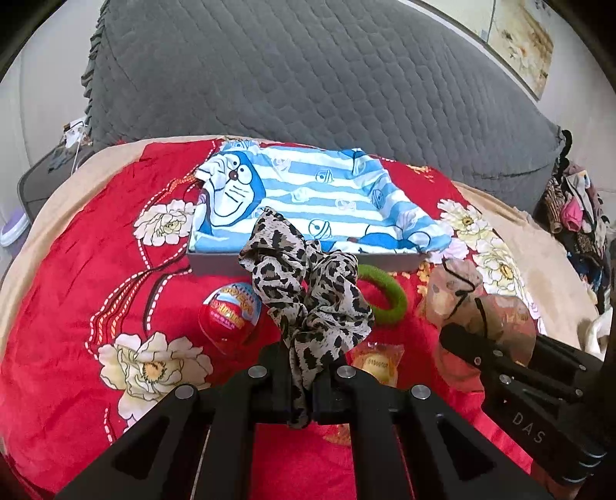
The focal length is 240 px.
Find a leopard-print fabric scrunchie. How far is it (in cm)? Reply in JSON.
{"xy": [308, 284], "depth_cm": 10.8}
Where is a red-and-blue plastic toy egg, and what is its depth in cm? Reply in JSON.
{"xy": [229, 317], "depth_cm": 19.8}
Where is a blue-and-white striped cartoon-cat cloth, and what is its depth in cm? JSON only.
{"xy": [308, 196], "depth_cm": 38.5}
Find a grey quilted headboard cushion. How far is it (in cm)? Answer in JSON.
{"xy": [308, 77], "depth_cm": 48.2}
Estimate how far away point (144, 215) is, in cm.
27.0
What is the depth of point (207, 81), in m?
0.442
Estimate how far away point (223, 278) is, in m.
0.254
